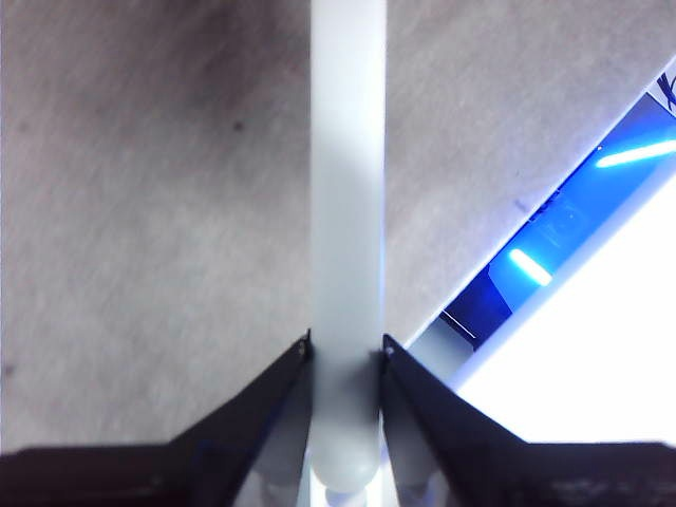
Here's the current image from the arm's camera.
Quick check: how far is the spot at (235,360) from the spot at (202,198) (millimeters)?
98 mm.

I'd like the distance from the camera to the spot at (471,365). (in millimeters)
291 mm.

Farther one, the spot at (324,223) or the spot at (60,252)?
The spot at (60,252).

How far does the spot at (8,23) sit from the spot at (60,252) (millimeters)?
130 mm.

What distance separates the spot at (202,198) from the camera (millimeters)?
272 mm.

